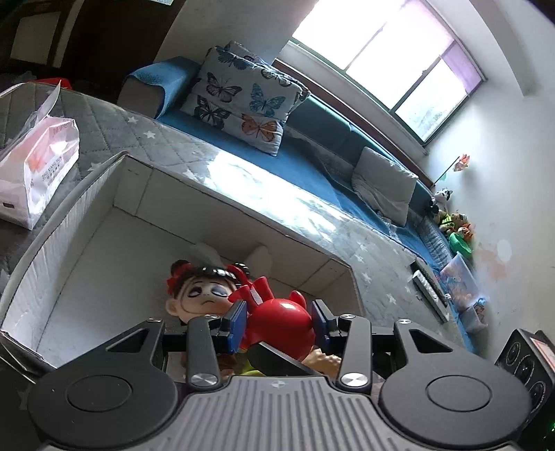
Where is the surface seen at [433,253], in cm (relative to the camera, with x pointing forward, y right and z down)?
(189.4, 127.1, 7.2)

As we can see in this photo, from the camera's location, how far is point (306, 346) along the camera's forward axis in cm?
14.7

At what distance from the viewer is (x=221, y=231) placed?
0.258m

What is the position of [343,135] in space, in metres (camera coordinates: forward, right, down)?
(1.688, 0.445, -0.782)

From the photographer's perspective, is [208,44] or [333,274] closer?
[333,274]

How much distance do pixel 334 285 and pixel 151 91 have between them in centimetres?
100.1

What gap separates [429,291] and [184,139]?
62.9cm

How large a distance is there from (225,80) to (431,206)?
6.442 feet

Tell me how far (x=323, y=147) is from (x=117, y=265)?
174.3 cm

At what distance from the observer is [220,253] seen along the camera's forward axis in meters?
0.277

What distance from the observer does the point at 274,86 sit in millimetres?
1239

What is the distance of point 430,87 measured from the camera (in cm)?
205.6

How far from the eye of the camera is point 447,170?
7.080 ft

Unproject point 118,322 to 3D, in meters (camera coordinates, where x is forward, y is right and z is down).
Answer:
(0.168, -0.127, 0.061)

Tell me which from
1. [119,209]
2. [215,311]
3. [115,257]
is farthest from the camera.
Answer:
[119,209]

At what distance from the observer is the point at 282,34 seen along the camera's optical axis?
4.191ft

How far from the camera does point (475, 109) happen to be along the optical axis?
6.354ft

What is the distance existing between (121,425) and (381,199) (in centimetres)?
198.3

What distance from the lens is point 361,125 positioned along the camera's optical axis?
6.329 ft

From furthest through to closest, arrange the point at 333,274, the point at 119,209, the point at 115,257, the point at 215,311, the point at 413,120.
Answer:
the point at 413,120 → the point at 333,274 → the point at 119,209 → the point at 115,257 → the point at 215,311

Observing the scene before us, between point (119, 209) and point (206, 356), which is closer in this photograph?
point (206, 356)

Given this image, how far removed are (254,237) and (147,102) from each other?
94.6cm

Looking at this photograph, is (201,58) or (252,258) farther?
(201,58)
